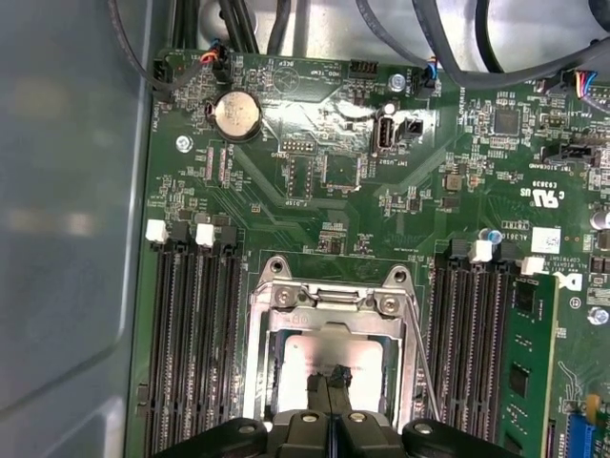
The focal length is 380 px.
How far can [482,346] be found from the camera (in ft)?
0.556

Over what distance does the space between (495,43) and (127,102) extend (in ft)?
0.582

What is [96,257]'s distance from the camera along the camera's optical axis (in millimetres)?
142

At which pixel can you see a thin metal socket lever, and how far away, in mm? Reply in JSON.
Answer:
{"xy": [422, 361], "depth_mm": 170}

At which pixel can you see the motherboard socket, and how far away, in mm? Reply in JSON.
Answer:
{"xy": [328, 298], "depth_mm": 167}

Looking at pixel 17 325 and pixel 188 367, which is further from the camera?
pixel 188 367

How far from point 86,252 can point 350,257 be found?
0.107m

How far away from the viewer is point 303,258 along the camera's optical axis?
17.3cm

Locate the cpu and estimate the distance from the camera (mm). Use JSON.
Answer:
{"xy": [310, 367], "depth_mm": 164}

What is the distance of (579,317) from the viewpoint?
6.82 inches

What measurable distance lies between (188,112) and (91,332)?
102 millimetres

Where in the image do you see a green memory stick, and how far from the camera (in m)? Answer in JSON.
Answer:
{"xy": [523, 367], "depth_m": 0.154}

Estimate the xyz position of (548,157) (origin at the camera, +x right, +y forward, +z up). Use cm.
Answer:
(11.1, 17.0, 3.5)

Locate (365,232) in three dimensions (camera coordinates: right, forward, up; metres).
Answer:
(0.028, 0.173, 0.001)

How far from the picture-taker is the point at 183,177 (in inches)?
6.81

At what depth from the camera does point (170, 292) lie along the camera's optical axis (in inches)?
6.68

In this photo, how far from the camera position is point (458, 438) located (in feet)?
0.321

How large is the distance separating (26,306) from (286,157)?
0.112m

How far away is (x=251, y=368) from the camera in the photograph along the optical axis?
0.560 ft

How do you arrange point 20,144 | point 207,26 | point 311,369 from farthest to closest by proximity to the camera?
1. point 207,26
2. point 311,369
3. point 20,144

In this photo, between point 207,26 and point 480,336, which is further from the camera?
point 207,26
